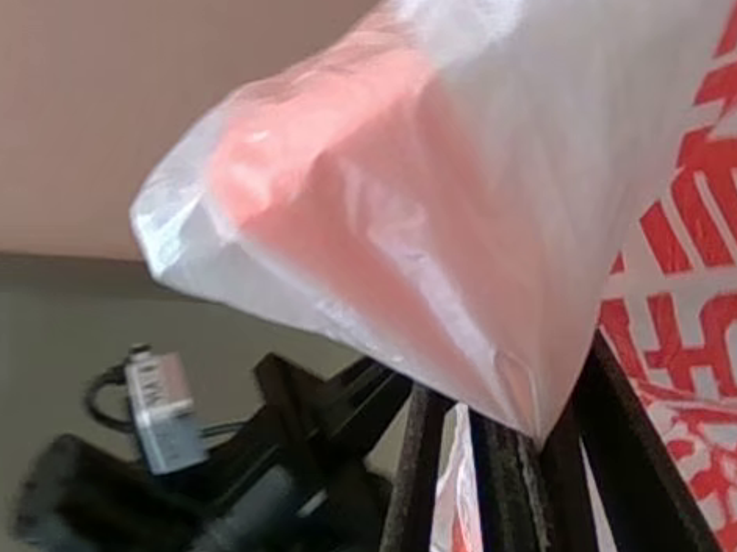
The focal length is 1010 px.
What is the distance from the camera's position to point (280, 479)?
16.94 inches

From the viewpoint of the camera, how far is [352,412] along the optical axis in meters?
0.429

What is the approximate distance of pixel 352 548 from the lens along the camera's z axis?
0.444m

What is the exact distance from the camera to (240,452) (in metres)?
0.441

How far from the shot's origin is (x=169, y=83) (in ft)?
1.836

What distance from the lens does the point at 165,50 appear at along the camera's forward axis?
1.818ft

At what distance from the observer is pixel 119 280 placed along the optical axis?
0.585 m
